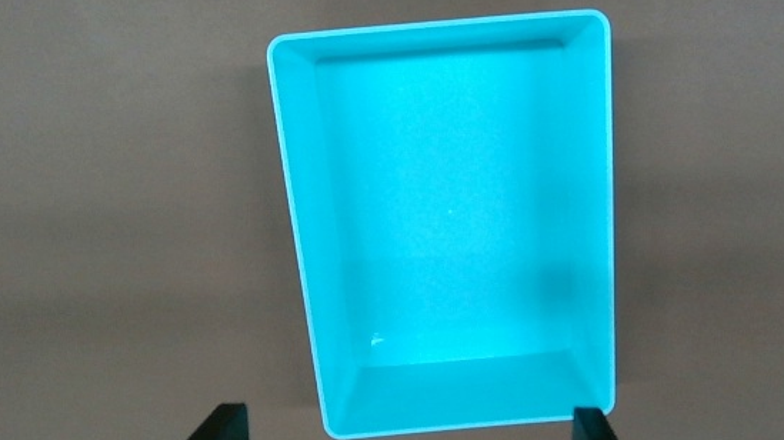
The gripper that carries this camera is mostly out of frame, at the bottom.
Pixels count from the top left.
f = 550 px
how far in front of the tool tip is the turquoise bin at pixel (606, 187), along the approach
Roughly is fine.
I'd say 21cm.
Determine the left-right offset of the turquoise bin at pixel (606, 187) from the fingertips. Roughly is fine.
My estimate is 12cm to the right.
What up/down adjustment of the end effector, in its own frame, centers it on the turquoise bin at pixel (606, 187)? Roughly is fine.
Move the gripper 6cm up.
